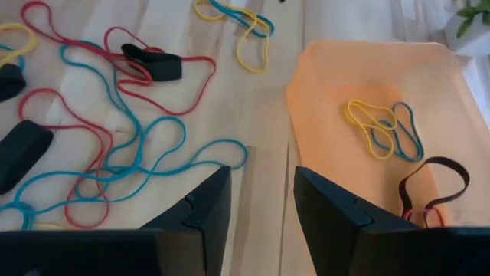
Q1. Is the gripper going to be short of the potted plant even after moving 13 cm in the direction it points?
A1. yes

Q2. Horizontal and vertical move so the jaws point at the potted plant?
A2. 30.1 cm to the right, 7.3 cm up

